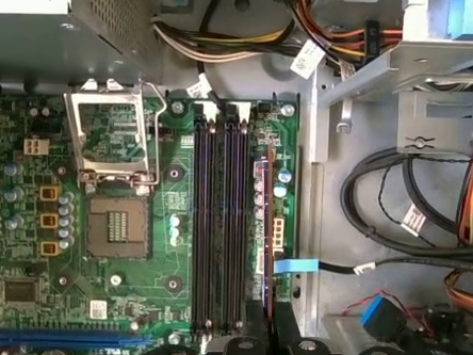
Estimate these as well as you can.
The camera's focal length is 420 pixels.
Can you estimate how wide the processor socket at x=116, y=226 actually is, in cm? 4.0cm
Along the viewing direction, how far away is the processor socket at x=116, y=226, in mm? 283mm
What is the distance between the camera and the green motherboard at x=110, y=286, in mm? 287mm
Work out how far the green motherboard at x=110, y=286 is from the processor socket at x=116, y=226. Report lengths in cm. 4.2cm
